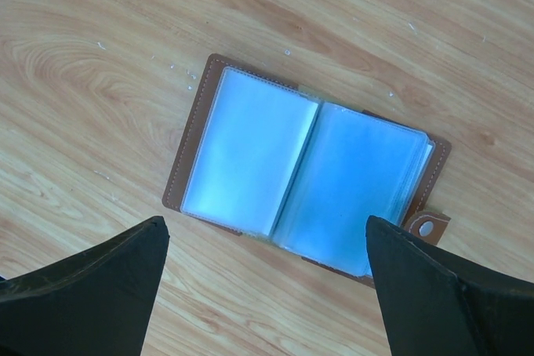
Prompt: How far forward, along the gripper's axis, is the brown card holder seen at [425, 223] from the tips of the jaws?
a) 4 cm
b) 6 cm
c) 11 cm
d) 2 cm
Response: d

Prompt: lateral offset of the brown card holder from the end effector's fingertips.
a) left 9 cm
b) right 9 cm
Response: b

